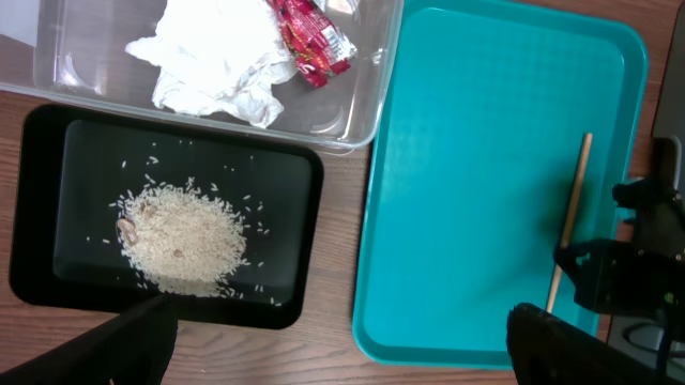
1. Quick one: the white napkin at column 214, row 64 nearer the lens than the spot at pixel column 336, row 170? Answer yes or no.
Yes.
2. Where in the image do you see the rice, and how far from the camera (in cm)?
column 176, row 235, 36.6 cm
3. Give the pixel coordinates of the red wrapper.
column 310, row 39
